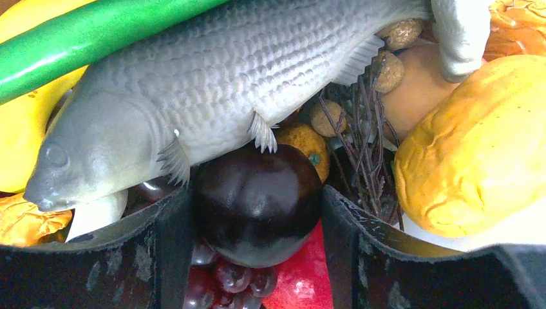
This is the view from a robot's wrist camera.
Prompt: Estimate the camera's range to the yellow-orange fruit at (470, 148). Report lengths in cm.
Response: About 10.9 cm.

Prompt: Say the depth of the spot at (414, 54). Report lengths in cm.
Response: About 15.9 cm.

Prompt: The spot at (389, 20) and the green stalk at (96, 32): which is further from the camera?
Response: The spot at (389, 20).

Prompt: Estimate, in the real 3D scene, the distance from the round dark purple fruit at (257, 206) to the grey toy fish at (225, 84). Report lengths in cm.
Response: About 5.1 cm.

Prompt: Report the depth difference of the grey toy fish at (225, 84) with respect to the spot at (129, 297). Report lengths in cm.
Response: About 4.2 cm.

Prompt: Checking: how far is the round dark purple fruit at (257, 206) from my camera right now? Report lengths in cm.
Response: About 11.7 cm.

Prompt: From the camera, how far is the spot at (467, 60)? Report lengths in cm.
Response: About 11.9 cm.

